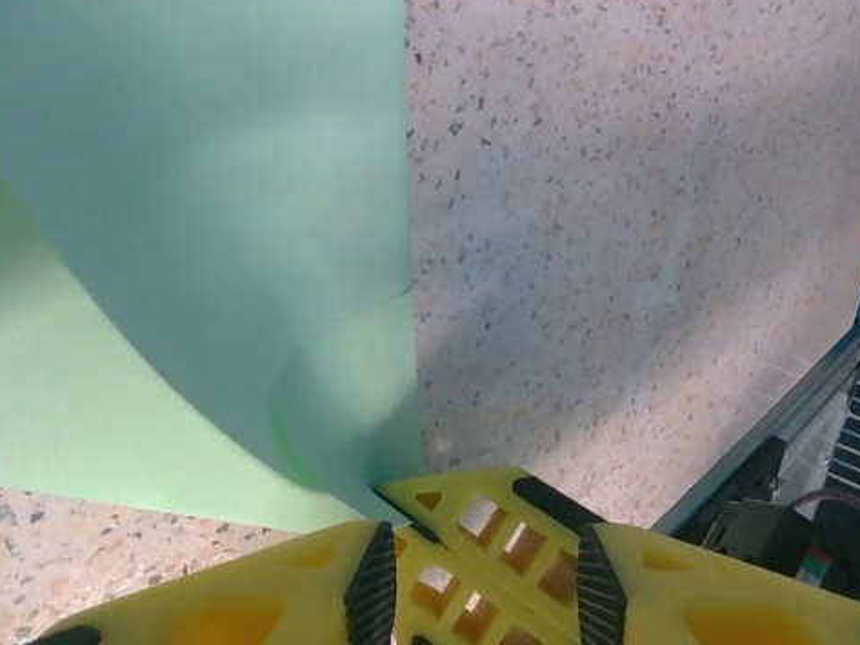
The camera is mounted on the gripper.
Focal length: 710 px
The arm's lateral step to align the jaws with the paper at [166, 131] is 6 cm left.
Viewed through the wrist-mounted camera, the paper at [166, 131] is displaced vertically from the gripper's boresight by 4 cm up.
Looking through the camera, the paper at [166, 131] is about 12 cm away.
